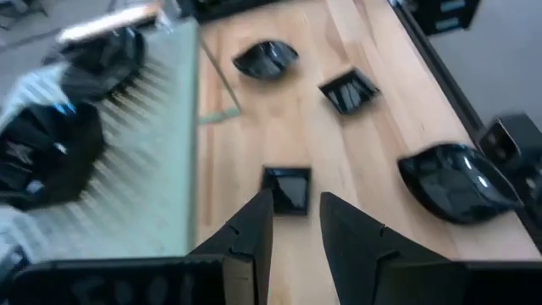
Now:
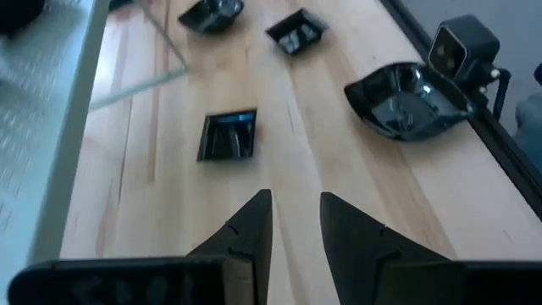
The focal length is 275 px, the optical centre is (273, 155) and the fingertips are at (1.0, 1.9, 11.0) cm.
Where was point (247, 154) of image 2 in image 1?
[302, 213]
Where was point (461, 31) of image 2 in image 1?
[515, 131]
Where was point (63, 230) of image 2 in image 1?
out of view
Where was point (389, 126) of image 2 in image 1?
[437, 202]
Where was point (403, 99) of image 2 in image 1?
[452, 177]
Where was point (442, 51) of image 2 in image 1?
[493, 138]
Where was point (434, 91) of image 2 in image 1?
[483, 176]
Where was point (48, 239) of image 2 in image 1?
out of view
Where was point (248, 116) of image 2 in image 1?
[303, 173]
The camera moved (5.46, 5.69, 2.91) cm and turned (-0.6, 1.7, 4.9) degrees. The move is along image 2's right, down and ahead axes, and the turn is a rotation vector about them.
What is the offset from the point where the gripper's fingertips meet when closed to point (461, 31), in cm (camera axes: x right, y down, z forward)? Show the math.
Same point in image 1: (515, 131)
Lens distortion: small
Corrected for the turn = (515, 131) rotated by (0.6, -1.7, -4.9) degrees = (498, 109)
Shift in y = 109 - 31 = 78 px
Pixels from centre = 109 - 155 = -46 px
Depth = (focal length * move down - pixels from centre * move ahead) / shift = (275 * 5.69 - (-46) * 2.91) / 78 = (1564.75 - (-133.86)) / 78 = 1698.61 / 78 = 21.8 cm
Right of the camera ≈ 15.2 cm
Down from the camera ≈ -9.9 cm
From the fingertips = (right, down, depth) - fingertips = (15.2, -9.9, 21.8) - (1.0, 1.9, 11.0) = (14.2, -11.8, 10.8) cm
Would closing now pinch that exact spot? no
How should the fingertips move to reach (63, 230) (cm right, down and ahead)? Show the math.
Same point in image 1: out of view, so can't triangulate
Depth ≈ 12.4 cm
Right of the camera ≈ -9.6 cm
Down from the camera ≈ 3.5 cm
From the fingertips = (right, down, depth) - fingertips = (-9.6, 3.5, 12.4) - (1.0, 1.9, 11.0) = (-10.6, 1.6, 1.4) cm
Would closing now pinch that exact spot? no
